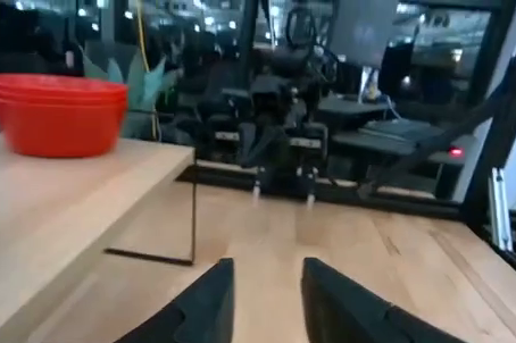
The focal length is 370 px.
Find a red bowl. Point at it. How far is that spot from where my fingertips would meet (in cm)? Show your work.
Where the fingertips would meet: at (265, 272), depth: about 11.0 cm
Red bowl: at (50, 131), depth: about 30.8 cm
Ahead = object depth - fingertip depth = 30.8 - 11.0 = 19.8 cm
Right of the fingertips: about -16.2 cm
Down from the fingertips: about -8.4 cm
Distance = sqrt(ahead^2 + right^2 + down^2) = sqrt(19.8^2 + (-16.2)^2 + (-8.4)^2) = 26.9 cm
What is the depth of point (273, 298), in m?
0.409
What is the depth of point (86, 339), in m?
0.325
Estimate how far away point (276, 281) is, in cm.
44.3
